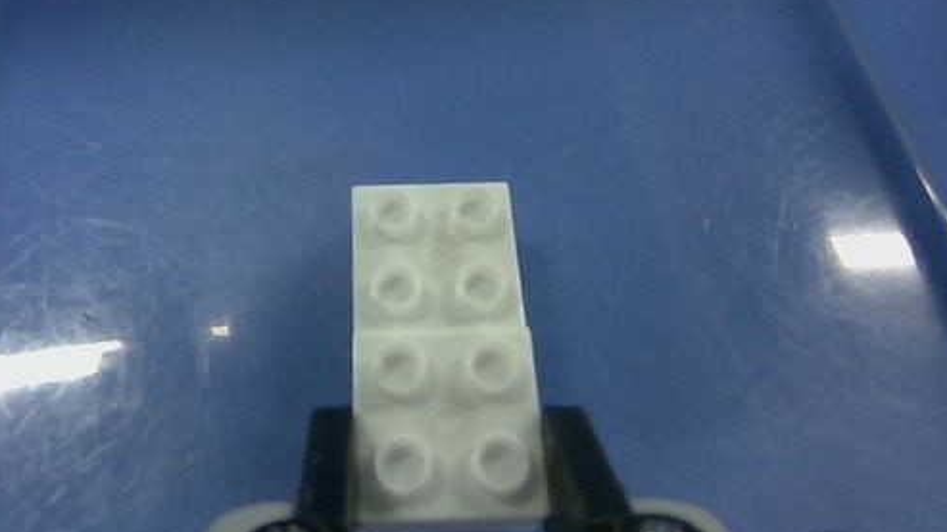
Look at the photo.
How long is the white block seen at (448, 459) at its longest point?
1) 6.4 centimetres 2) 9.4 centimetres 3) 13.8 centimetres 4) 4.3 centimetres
1) 6.4 centimetres
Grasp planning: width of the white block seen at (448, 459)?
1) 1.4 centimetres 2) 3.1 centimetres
2) 3.1 centimetres
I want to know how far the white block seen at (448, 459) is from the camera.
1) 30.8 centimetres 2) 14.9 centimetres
2) 14.9 centimetres
